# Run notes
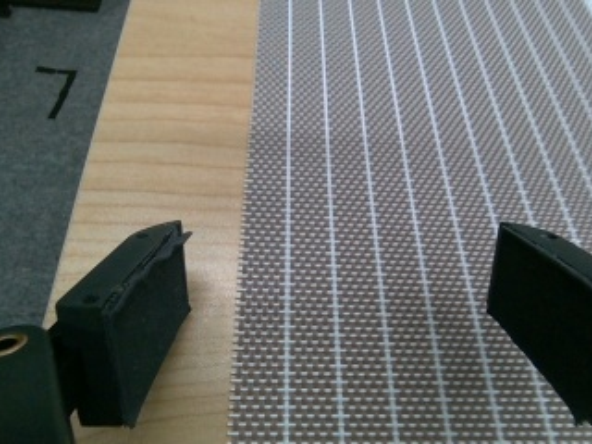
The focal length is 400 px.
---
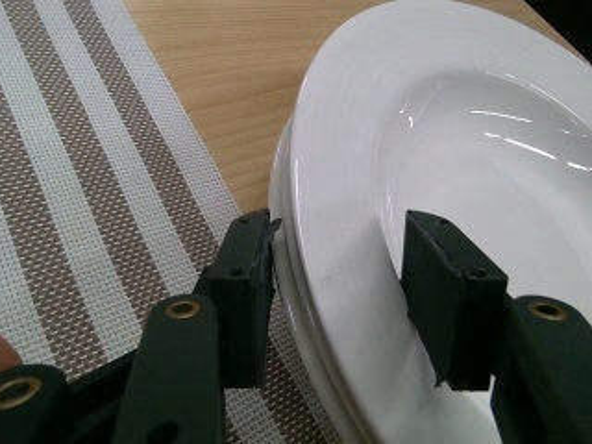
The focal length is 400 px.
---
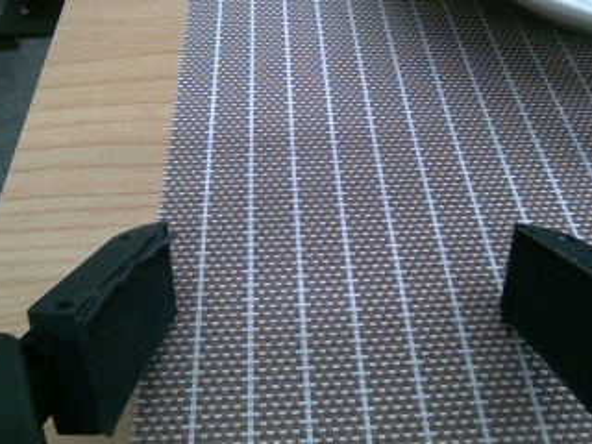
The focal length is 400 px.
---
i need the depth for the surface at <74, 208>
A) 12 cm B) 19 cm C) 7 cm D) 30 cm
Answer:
A) 12 cm
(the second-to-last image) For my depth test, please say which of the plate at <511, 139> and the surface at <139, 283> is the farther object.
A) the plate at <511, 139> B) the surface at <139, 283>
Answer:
A) the plate at <511, 139>
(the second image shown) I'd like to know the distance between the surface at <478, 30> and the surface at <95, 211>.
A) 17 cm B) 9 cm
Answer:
A) 17 cm
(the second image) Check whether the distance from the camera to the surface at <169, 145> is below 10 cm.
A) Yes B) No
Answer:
B) No
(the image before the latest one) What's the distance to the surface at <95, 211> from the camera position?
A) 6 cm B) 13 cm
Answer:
B) 13 cm
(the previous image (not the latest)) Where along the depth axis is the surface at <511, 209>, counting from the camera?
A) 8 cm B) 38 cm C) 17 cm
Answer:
C) 17 cm
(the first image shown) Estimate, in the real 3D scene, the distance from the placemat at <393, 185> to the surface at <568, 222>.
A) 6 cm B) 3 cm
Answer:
A) 6 cm
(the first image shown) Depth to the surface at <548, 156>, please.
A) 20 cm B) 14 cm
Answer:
B) 14 cm
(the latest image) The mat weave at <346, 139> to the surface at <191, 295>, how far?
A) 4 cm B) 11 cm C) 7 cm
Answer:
C) 7 cm
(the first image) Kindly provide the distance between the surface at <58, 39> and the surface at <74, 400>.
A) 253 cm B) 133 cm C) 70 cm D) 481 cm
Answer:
B) 133 cm
